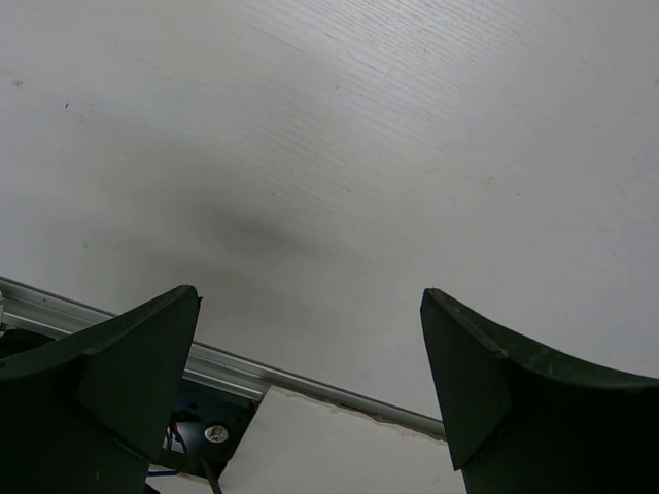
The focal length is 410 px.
Tell me the distance from the viewpoint to the surface at [168, 316].
1: 12.4 centimetres
2: 7.5 centimetres
3: 20.5 centimetres
1
In this image, which is closer: the surface at [185, 353] or the surface at [223, 288]?
1: the surface at [185, 353]
2: the surface at [223, 288]
1
Does the gap between the lens and the surface at [491, 282] exceed 20 centimetres?
1: No
2: Yes
2
